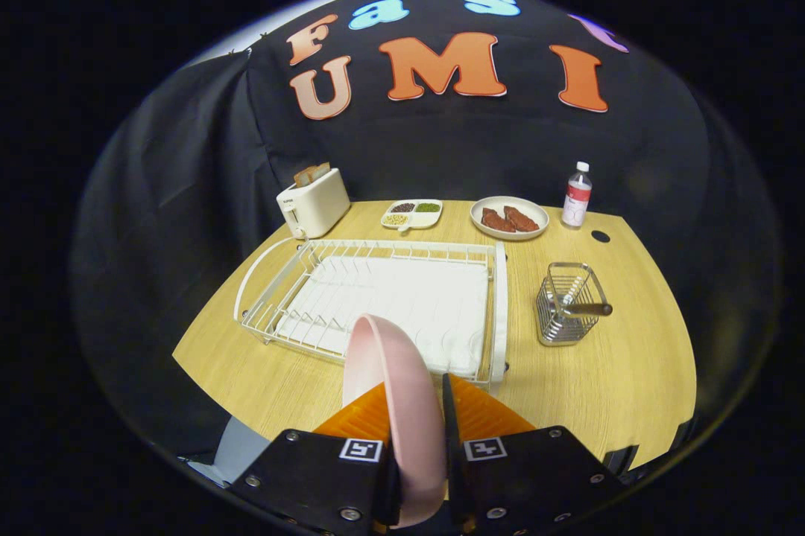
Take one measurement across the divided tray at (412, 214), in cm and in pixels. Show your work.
Actual size ≈ 15.8 cm
Edges: (382, 215), (440, 215)
Size in pixels = 440 - 382 = 58 px
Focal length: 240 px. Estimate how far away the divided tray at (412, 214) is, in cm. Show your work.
Distance = focal length * actual size / size in pixels = 240 * 15.8 / 58 = 65.4 cm
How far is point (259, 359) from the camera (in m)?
0.334
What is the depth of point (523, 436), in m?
0.063
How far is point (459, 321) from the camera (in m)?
0.368
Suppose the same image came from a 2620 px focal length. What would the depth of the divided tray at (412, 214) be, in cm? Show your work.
Distance = focal length * actual size / size in pixels = 2620 * 15.8 / 58 = 713.7 cm
